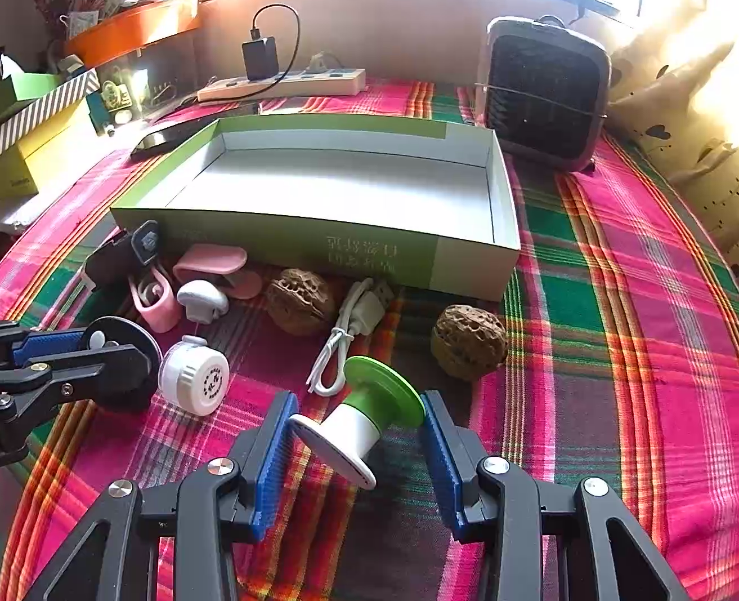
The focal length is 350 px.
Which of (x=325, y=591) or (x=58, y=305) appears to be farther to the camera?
(x=58, y=305)

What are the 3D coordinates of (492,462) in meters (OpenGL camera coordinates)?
(0.032, -0.042, -0.079)

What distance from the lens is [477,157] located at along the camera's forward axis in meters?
0.253

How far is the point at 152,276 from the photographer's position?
0.533 feet

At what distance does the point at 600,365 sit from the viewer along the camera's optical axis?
0.471 feet

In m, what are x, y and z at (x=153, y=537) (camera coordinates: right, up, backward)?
(-0.052, -0.058, -0.057)

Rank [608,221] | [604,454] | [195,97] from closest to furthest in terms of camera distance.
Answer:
[604,454] < [608,221] < [195,97]

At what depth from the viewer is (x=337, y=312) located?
153mm

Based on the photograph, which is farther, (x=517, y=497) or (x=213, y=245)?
(x=213, y=245)

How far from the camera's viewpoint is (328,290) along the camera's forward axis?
15.0 centimetres

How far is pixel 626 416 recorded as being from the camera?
12.5cm

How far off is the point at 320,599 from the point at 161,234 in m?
0.191

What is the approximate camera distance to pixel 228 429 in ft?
0.412

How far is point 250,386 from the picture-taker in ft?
0.457

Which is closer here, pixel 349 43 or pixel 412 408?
pixel 412 408

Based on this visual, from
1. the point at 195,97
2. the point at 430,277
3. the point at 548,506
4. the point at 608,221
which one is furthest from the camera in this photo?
the point at 195,97

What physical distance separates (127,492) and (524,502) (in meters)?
0.093

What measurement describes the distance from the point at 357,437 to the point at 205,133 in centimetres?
28.1

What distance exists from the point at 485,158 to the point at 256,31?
40.9cm

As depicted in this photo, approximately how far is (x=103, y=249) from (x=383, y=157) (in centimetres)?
21.6

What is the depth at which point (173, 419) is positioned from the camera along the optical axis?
0.127 meters

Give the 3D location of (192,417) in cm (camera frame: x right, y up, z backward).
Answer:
(-7.5, -5.0, -12.9)

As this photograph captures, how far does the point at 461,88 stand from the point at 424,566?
57.7 centimetres
